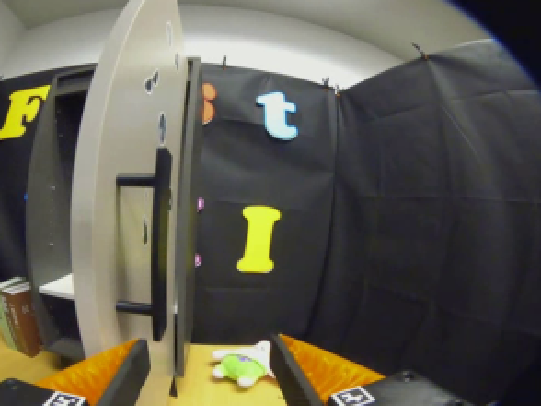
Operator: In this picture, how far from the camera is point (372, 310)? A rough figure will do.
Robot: Depth: 808 millimeters.
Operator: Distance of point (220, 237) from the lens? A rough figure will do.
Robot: 942 millimeters from the camera.
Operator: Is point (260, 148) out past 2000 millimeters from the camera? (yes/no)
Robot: no
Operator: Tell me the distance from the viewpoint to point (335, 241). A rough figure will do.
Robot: 1069 millimeters.
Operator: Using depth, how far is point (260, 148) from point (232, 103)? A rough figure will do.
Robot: Roughly 253 millimeters.
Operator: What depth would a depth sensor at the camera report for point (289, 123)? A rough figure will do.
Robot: Roughly 1067 millimeters.
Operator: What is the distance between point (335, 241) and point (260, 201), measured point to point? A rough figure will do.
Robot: It comes to 385 millimeters.
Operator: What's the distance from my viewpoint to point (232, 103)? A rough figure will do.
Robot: It's 986 millimeters away.
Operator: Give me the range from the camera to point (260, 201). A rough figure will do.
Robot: It's roughly 1000 millimeters from the lens.
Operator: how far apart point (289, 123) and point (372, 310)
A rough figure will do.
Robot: About 912 millimeters.
